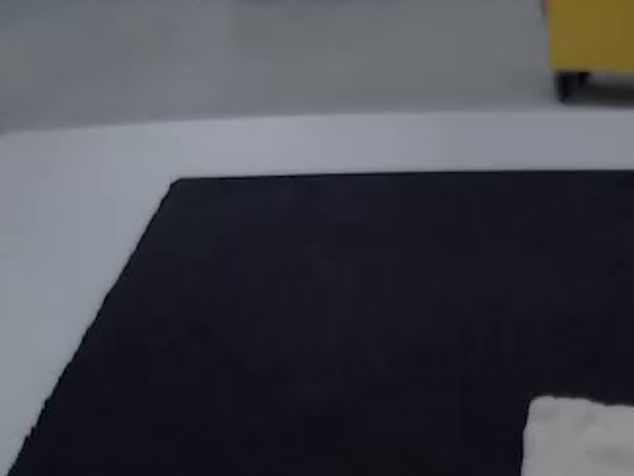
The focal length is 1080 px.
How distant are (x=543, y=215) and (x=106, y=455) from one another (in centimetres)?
40.4

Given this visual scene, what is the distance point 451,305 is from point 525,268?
7.6cm

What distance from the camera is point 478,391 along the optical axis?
1.812ft

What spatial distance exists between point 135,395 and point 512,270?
265mm

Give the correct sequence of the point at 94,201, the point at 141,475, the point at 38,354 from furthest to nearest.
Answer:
the point at 94,201 > the point at 38,354 > the point at 141,475

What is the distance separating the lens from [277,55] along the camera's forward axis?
5095mm

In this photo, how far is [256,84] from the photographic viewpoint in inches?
179.56

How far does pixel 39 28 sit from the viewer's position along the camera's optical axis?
6.423m

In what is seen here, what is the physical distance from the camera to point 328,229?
786 millimetres

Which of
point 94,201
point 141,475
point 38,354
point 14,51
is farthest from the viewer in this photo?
point 14,51

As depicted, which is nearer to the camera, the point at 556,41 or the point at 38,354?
the point at 38,354

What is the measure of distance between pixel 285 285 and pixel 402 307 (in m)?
0.085

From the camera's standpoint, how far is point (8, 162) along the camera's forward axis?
105.5cm

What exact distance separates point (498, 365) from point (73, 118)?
3916 mm

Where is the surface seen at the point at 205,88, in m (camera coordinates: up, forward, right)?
(0.642, 4.560, -0.477)

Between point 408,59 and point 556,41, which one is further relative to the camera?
point 408,59

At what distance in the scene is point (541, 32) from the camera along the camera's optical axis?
5.308 meters

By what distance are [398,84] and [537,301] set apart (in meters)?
3.849

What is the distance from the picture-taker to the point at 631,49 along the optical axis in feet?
12.819

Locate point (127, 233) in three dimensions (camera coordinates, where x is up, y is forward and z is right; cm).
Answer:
(0.5, 82.8, -14.7)

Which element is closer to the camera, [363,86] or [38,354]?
[38,354]

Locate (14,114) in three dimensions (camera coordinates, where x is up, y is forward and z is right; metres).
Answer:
(0.549, 4.472, -1.309)

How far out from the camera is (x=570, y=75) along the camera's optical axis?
4271mm
